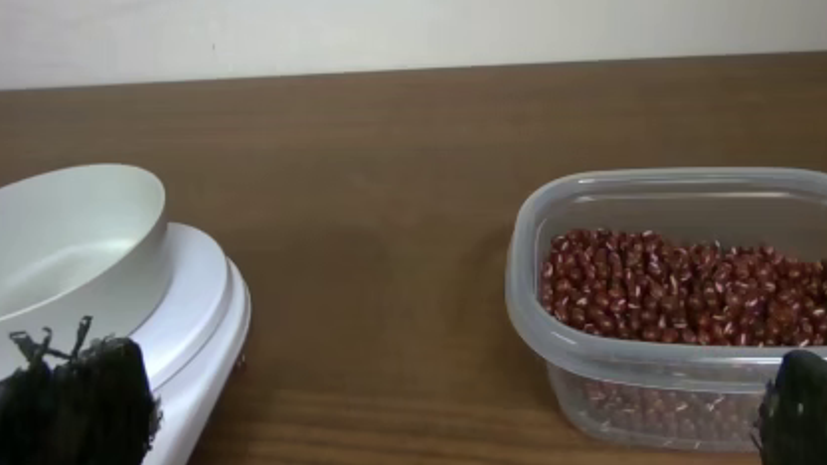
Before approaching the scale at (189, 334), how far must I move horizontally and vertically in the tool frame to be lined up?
Shift 12.9cm left and 13.5cm down.
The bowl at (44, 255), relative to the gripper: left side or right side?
The answer is left.
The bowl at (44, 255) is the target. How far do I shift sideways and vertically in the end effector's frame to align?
Shift 22.7cm left and 12.7cm down.
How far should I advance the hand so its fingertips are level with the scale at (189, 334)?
Looks like 16.2cm.
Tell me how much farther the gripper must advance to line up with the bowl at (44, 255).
21.3cm from the fingertips.
